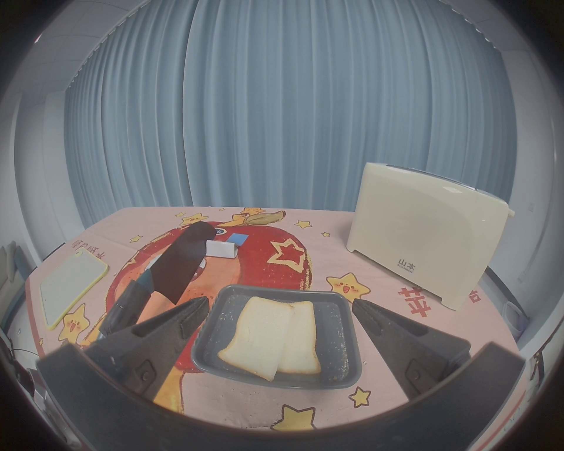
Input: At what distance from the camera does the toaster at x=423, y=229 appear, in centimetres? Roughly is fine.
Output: It's about 15 centimetres away.
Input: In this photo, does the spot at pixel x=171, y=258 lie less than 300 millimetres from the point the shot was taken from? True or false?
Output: True
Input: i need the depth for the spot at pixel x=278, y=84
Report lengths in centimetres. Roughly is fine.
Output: Somewhere near 65 centimetres.
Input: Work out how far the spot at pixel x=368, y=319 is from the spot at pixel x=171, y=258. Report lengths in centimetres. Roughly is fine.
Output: Straight line: 21 centimetres.
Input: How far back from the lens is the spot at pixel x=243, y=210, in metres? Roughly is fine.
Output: Roughly 0.45 metres from the viewpoint.
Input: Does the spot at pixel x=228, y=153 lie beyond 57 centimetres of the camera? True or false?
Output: True
